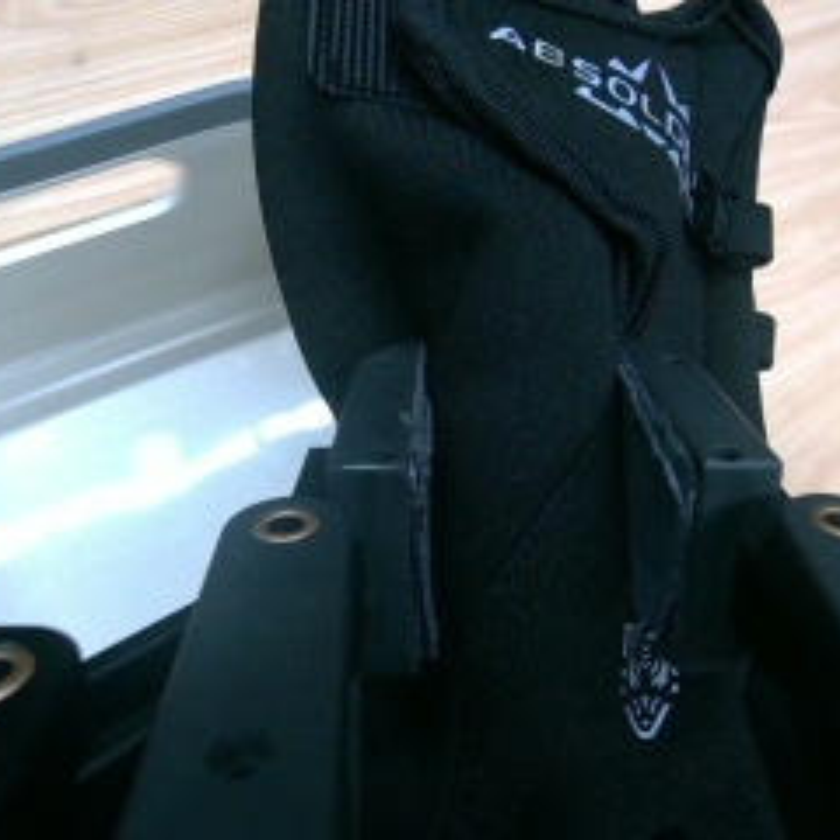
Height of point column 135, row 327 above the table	0.0 cm
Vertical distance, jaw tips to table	16.4 cm
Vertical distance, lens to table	26.0 cm
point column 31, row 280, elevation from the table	3.3 cm
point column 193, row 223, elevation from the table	3.8 cm
